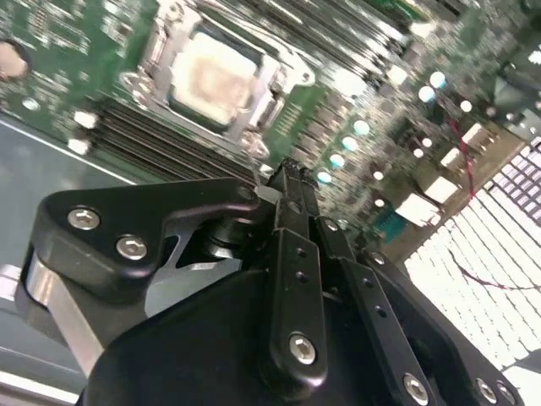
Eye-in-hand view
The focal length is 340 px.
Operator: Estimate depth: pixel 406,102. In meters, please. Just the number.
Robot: 0.204
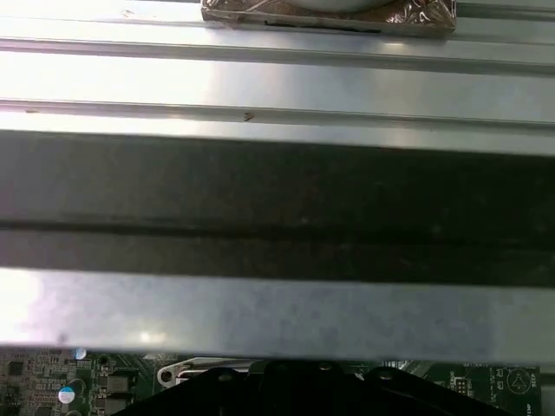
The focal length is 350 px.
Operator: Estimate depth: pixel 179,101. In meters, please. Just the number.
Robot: 0.213
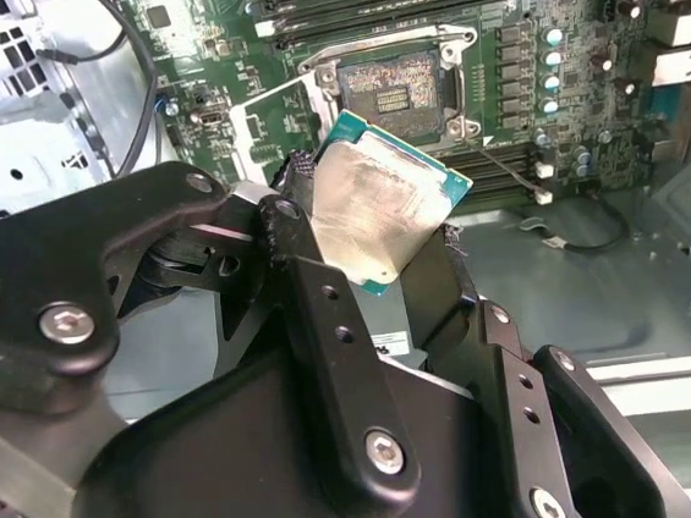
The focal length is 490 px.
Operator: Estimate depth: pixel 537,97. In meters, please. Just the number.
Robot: 0.290
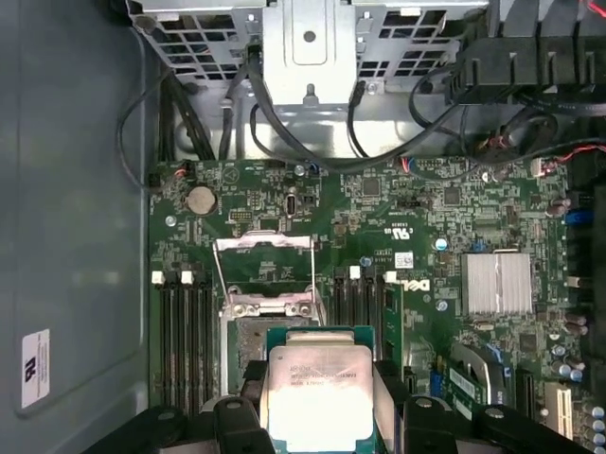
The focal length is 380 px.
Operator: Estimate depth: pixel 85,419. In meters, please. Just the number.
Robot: 0.199
